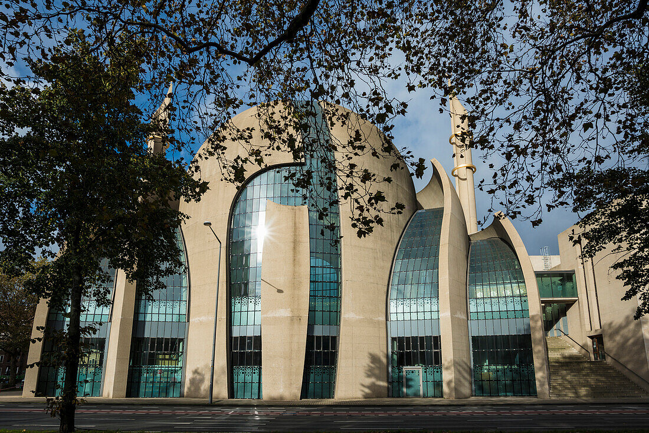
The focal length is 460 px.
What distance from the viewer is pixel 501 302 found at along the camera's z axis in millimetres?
32094

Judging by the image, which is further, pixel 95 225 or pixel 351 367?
pixel 351 367

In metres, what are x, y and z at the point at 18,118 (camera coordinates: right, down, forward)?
(-9.32, -2.97, 14.05)

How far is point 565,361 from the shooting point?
35.5 metres

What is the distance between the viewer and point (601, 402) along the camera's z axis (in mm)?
26125

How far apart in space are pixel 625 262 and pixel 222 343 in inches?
915

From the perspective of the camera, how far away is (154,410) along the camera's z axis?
76.1 ft

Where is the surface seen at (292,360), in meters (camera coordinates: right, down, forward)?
(-2.01, 9.02, 28.84)

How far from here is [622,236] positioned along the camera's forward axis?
20062 millimetres

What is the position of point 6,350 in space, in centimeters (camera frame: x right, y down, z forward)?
(-3256, 1369, 4725)

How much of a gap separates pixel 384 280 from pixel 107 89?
24.6 metres

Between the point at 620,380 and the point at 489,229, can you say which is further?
the point at 489,229

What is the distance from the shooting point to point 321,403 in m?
26.6

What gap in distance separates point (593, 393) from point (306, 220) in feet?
71.8

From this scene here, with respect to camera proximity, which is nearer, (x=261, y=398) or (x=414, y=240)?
(x=261, y=398)

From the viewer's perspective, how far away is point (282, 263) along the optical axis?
30.3 metres

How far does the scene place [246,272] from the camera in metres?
31.6

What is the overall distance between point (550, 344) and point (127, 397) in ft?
112

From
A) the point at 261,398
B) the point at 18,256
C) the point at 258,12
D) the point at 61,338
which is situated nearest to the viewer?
the point at 258,12

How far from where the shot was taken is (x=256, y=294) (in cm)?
3086

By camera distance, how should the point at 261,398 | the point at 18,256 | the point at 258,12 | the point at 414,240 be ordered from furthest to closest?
the point at 414,240 > the point at 261,398 > the point at 18,256 > the point at 258,12

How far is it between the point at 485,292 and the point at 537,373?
19.8 ft

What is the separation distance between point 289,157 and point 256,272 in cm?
876
